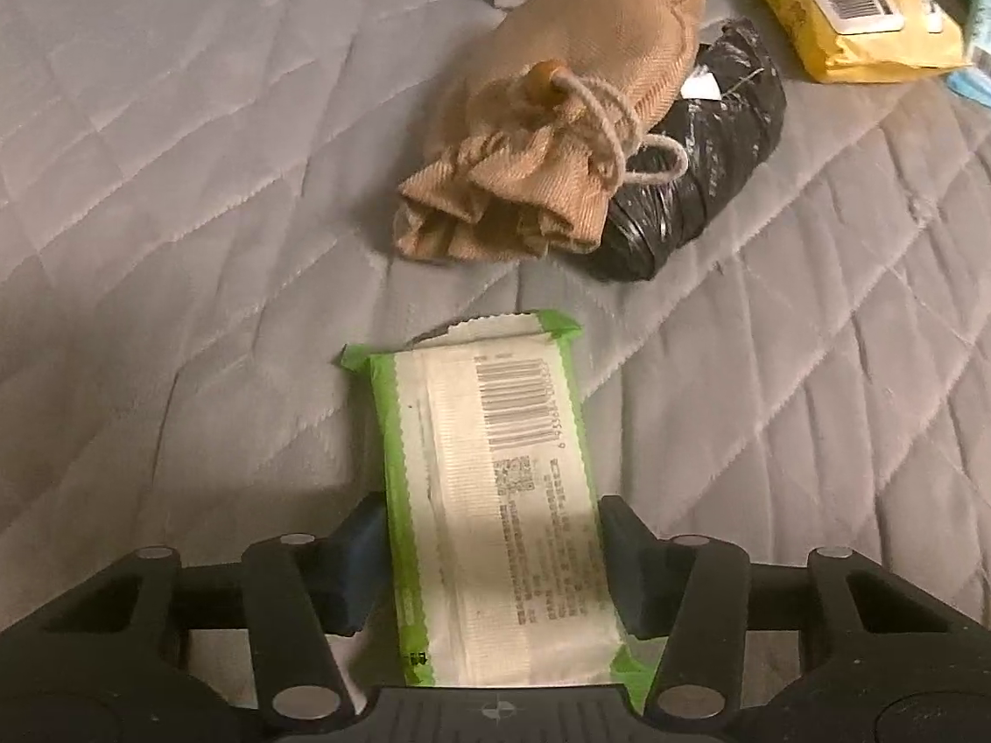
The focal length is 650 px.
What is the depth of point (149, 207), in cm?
20.5
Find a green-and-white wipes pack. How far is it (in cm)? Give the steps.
Pixel: (495, 529)
Edge pixels: (392, 542), (594, 500)
Apparent span = sqrt((594 - 392)**2 + (542 - 500)**2) = 206 px
Real span ~ 4.5 cm
Distance = focal length * real span / apparent span = 650 * 4.5 / 206 = 14.2 cm
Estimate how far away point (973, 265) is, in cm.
20.5
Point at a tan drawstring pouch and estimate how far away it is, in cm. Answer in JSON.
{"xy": [538, 129], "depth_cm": 15.1}
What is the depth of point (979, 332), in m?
0.192
